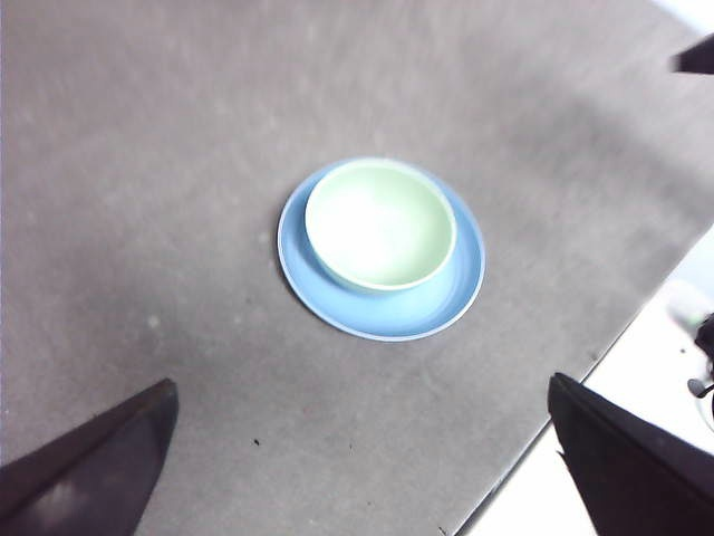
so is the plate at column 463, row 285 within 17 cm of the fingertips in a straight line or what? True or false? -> false
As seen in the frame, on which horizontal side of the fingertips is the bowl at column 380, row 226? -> right
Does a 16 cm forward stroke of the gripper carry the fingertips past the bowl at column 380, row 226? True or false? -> false
